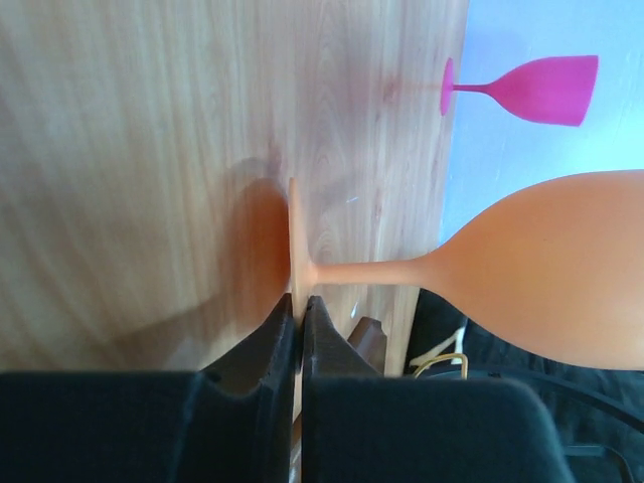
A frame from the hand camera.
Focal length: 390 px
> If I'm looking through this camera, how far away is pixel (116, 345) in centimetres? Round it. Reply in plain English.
The distance between the lens and pixel (116, 345) is 10 cm.
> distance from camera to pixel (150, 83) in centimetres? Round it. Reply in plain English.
The range from the camera to pixel (150, 83) is 10 cm.
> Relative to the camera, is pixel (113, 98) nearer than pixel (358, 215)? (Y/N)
Y
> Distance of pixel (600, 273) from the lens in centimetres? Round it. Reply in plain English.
Pixel (600, 273) sits 12 cm from the camera.
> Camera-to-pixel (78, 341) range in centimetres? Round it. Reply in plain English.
Pixel (78, 341) sits 9 cm from the camera.
